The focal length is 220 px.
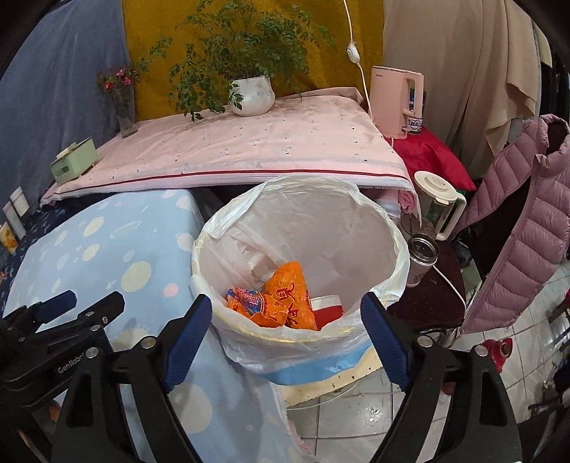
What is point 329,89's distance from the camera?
0.742m

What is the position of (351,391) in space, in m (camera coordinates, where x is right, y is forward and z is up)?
(0.259, 0.697, -0.600)

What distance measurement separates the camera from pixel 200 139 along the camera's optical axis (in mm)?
513

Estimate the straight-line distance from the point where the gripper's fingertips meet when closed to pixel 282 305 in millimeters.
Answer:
191

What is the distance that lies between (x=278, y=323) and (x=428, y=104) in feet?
3.337

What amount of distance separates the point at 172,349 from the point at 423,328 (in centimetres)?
56.7

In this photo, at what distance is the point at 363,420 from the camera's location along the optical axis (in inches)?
23.54

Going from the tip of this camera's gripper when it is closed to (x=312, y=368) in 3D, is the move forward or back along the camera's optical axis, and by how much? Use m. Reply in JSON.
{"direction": "forward", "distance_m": 0.060}

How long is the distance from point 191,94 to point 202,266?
564mm

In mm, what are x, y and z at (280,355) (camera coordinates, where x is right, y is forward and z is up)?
(-5, 184, -107)

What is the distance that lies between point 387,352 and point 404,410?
36mm

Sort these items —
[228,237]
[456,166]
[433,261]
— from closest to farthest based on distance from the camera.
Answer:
[228,237]
[433,261]
[456,166]

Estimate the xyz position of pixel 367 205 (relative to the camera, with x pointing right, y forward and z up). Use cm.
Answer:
(11.0, 28.5, 4.7)

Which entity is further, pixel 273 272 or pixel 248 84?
pixel 248 84

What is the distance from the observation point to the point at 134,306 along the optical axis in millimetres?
207

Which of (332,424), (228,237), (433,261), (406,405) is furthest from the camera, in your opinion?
(332,424)

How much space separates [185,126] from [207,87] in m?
0.182

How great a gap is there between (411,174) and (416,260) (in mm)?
298

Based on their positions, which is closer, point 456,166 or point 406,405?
point 406,405

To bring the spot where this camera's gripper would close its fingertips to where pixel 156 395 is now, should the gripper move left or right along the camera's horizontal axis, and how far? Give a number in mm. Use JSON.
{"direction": "left", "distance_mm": 38}

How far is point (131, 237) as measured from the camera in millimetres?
298

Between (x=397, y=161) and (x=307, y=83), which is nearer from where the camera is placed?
(x=397, y=161)

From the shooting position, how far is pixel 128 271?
0.807ft

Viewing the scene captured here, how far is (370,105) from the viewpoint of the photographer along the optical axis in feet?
1.949

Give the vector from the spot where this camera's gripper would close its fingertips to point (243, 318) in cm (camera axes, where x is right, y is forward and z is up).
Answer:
(-3.9, 5.5, -3.3)

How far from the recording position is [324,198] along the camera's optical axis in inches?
13.26

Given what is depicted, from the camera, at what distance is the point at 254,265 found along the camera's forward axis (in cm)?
37.2
